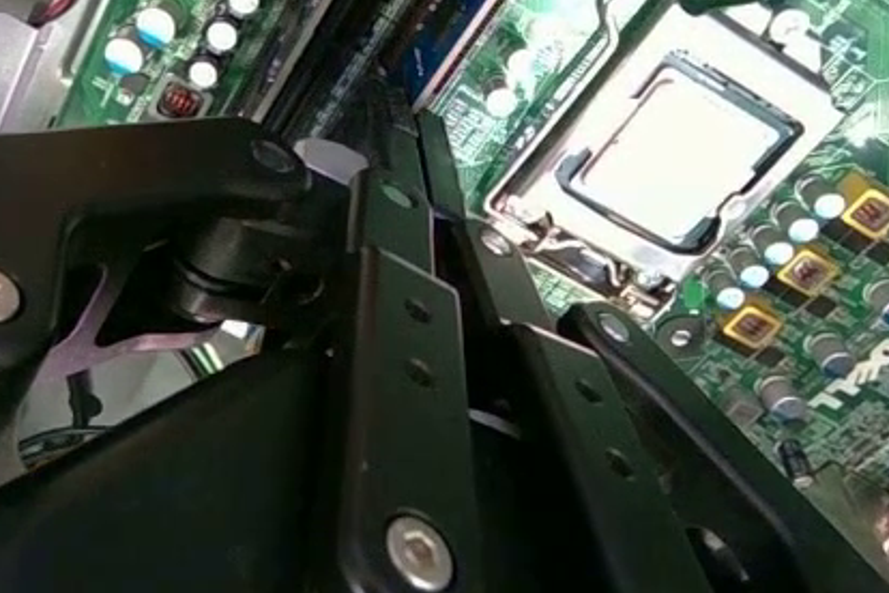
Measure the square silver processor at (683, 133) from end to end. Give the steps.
Real size ≈ 5.5 cm
Edge pixels: (592, 245), (761, 39)
Apparent size = √((761 - 592)² + (245 - 39)²) = 266 px
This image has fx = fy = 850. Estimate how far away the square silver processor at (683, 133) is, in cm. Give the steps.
Distance = focal length × real size / apparent size = 850 × 5.5 / 266 = 17.6 cm
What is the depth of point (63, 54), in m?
0.189
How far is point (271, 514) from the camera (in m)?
0.071
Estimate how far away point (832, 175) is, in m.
0.182
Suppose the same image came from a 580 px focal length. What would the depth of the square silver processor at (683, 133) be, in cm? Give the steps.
Distance = focal length × real size / apparent size = 580 × 5.5 / 266 = 12.0 cm
